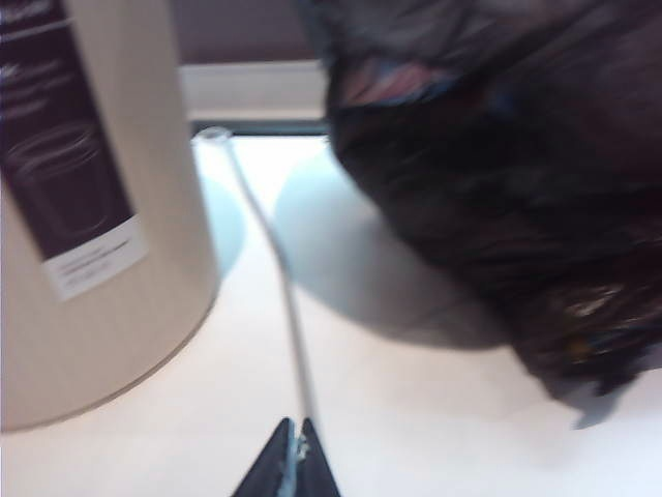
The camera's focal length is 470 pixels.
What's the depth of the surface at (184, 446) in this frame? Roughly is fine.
23 cm
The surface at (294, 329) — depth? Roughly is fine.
29 cm
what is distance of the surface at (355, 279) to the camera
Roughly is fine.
33 cm
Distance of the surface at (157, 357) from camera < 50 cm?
yes
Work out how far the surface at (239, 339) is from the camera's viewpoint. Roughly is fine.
29 cm
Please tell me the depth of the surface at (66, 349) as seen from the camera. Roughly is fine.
23 cm
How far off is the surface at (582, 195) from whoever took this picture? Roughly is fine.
21 cm
